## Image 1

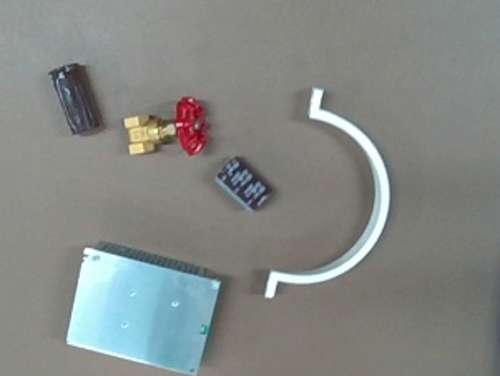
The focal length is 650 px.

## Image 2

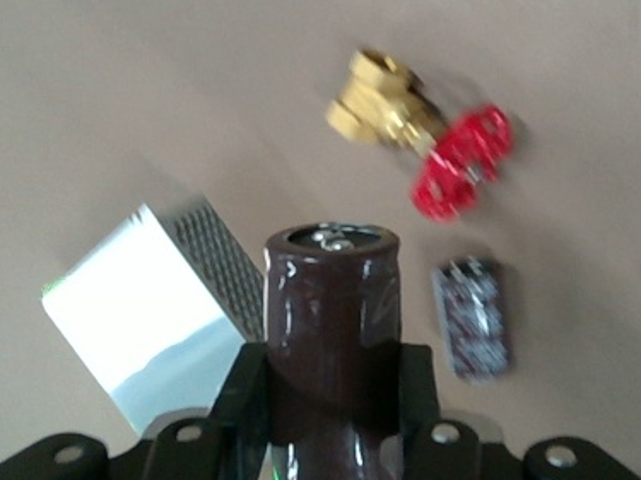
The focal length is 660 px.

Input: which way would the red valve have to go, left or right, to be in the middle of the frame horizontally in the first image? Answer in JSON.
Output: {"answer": "right"}
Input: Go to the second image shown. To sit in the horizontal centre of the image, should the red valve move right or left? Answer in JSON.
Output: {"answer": "left"}
